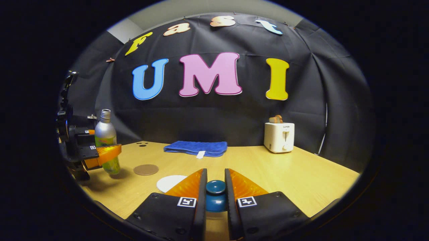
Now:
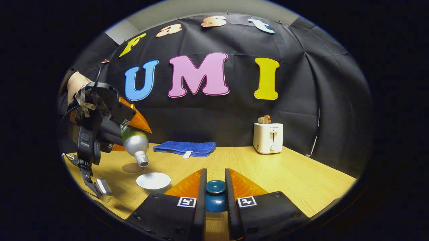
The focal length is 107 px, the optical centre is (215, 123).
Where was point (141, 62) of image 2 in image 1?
[150, 60]
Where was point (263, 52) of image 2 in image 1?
[273, 52]
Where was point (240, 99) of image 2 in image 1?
[252, 99]
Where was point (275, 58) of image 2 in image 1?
[285, 59]
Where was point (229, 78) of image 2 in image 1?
[241, 78]
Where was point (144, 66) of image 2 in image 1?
[153, 64]
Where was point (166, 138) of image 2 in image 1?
[176, 138]
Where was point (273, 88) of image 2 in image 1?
[284, 88]
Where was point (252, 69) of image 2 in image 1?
[263, 69]
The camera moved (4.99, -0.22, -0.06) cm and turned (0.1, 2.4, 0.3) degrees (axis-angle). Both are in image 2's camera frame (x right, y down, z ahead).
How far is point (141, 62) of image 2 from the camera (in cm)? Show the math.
In image 1: (150, 60)
Lens distortion: too large to triangulate
Depth: about 60.0 cm
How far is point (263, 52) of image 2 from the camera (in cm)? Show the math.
In image 1: (273, 52)
Lens distortion: too large to triangulate
Depth: about 52.4 cm
